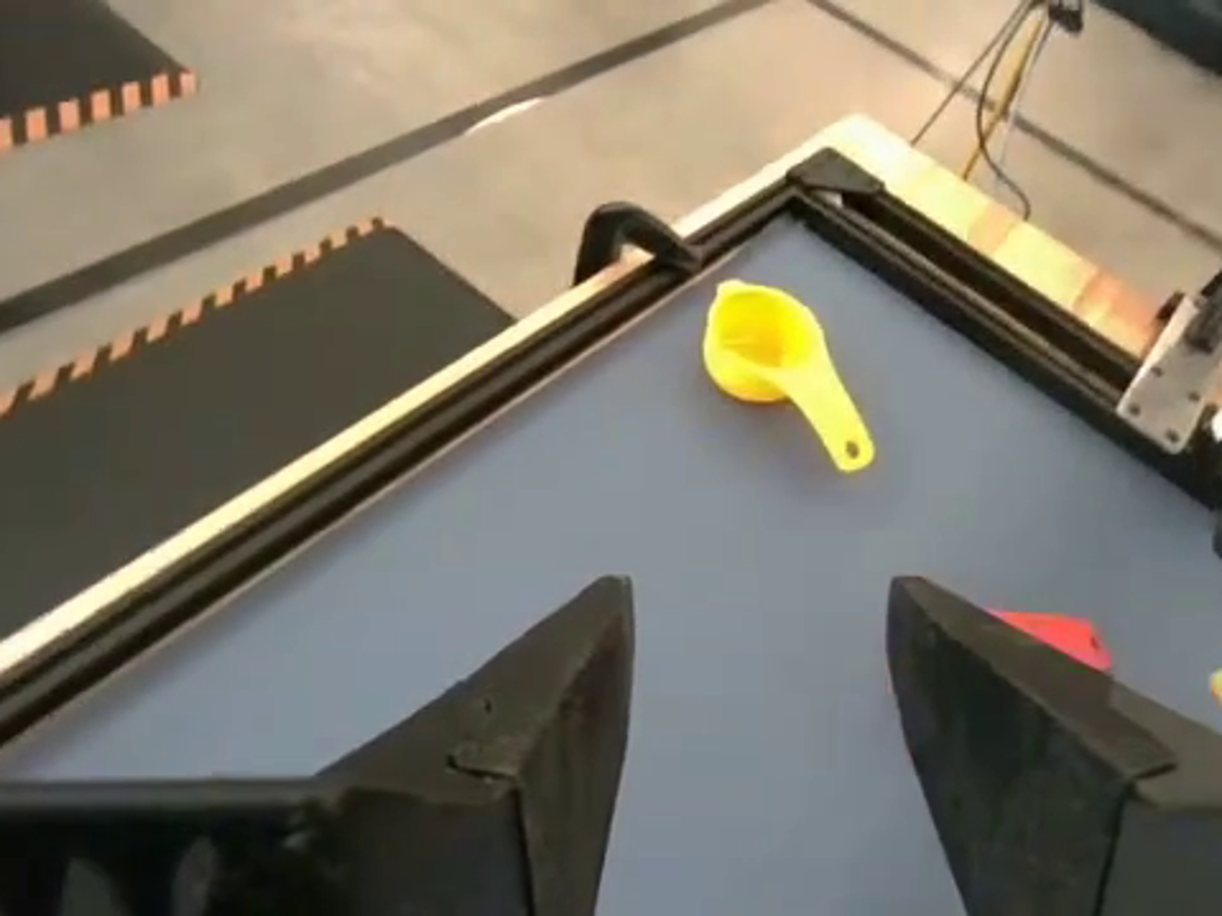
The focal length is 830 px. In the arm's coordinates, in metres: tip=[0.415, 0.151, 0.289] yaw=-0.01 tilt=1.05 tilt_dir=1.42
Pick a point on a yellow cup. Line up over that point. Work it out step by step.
Yellow cup: at (769, 366)
Spot straight below the gripper: below the image
Error right in the image: about 0.097 m
Error up in the image: about 0.312 m
Image right, in the arm's axes = (cos(yaw), sin(yaw)) = (cos(-0.01), sin(-0.01)) = (1.000, -0.010)
Image up, in the arm's axes = (-sin(yaw), cos(yaw)) = (0.010, 1.000)
Move = error right * image right + error up * image up = 0.097 * (1.000, -0.010) + 0.312 * (0.010, 1.000) = (0.100, 0.311) m
Goal = tip + move = (0.415, 0.151) + (0.100, 0.311) = (0.515, 0.462) m
Distance to move = sqrt(0.100^2 + 0.311^2) = 0.327 m
Lined up to begin with (within 0.02 m)? 0.327 >= 0.02, so no
